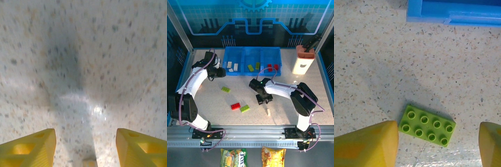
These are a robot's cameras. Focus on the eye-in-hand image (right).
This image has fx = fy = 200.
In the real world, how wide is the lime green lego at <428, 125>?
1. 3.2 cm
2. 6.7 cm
1
